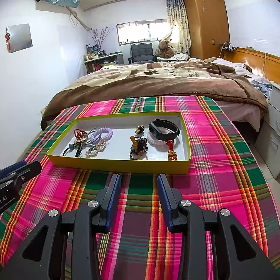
please estimate depth for the shallow yellow-rimmed tray @ (x=117, y=165)
Give it in meters. approx. 0.208 m
How far is point (x=76, y=188) from where the picture was taken? Give it in meters. approx. 0.201 m
Is it the case that the pale pink coil @ (x=156, y=142) lies farther from the camera than point (x=31, y=80)? no
Looking at this photo, what's the depth of point (x=112, y=149)? Give it in meters. approx. 0.269 m
The red charm @ (x=171, y=152) nearer to the lens than point (x=177, y=209)? no
